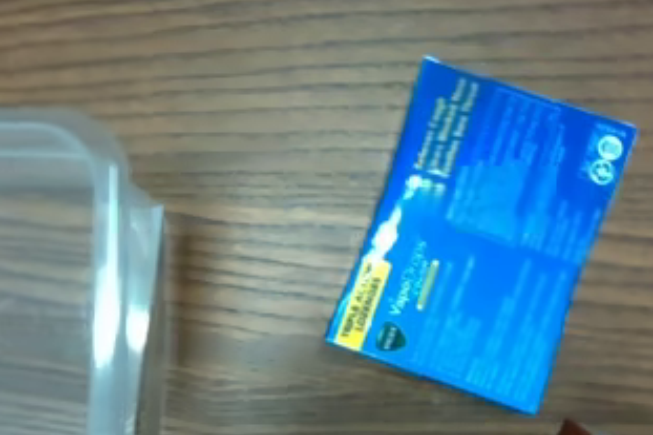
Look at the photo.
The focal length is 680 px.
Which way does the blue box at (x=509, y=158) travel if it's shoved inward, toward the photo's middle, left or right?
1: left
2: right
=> 1
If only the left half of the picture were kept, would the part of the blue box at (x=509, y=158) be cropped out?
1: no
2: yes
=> 2
